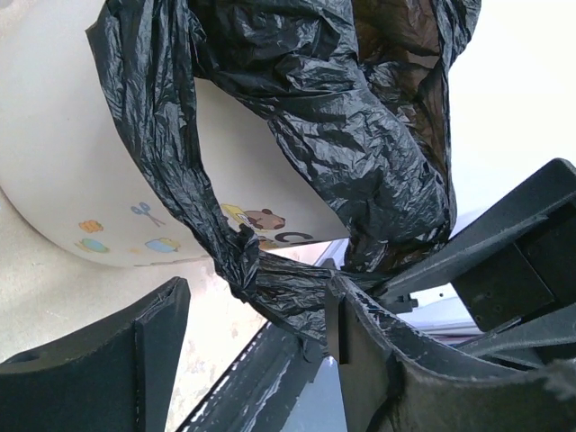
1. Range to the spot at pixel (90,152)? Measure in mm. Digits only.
198
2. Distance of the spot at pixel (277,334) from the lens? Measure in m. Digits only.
0.508
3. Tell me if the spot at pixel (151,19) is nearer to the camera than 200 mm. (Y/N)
Y
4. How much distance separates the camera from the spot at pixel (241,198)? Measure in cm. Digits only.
18.5
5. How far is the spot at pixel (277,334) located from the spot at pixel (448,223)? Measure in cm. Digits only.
36.1
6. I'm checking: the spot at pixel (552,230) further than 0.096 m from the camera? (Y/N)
Y
